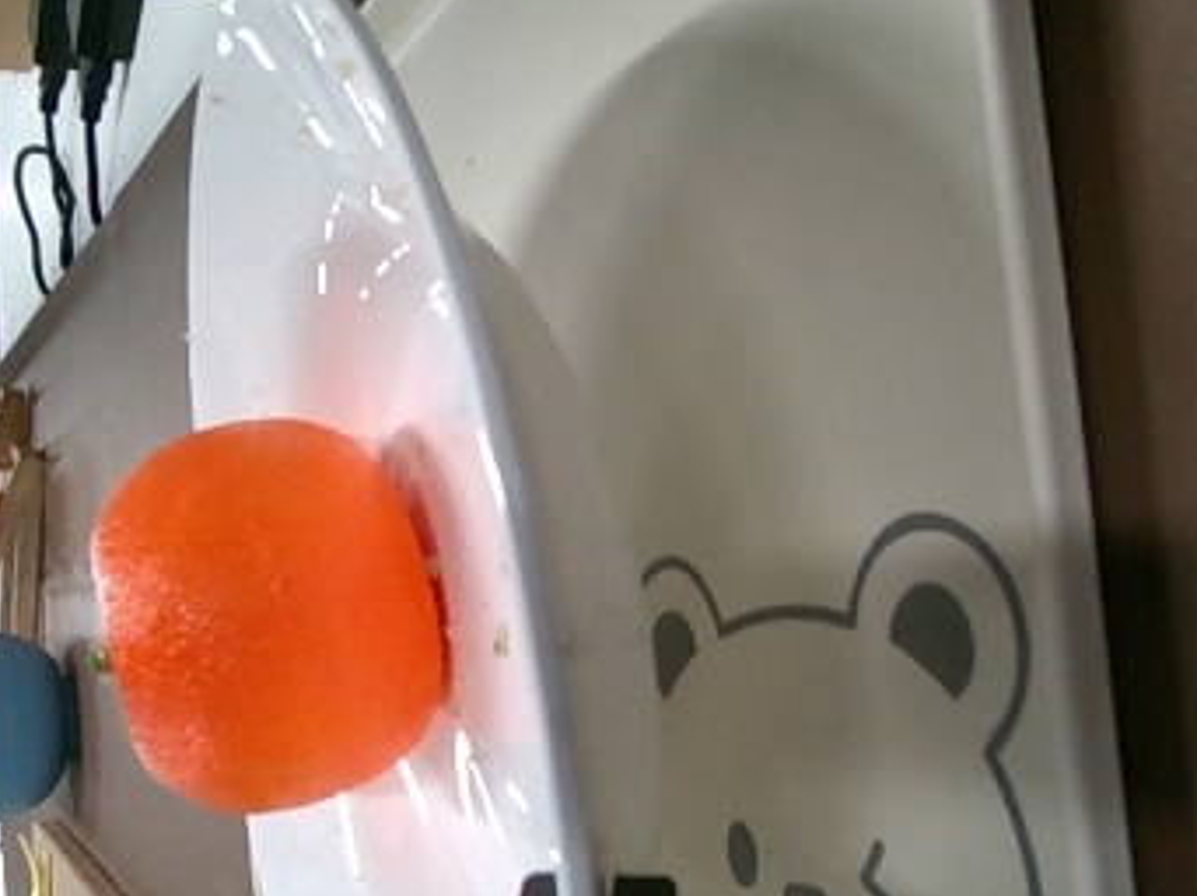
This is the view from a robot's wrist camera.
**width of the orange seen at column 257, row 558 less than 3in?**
Yes.

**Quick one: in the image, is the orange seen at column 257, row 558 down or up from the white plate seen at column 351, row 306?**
Down.

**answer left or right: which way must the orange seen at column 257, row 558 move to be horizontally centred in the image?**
Right.

